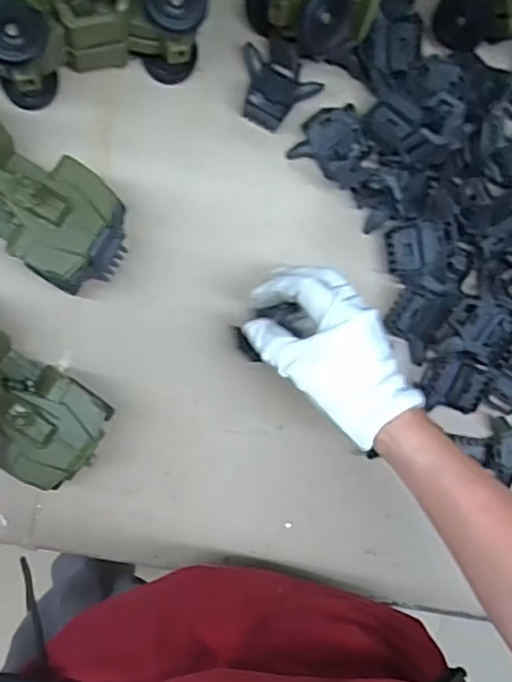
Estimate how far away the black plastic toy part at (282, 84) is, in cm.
48.7
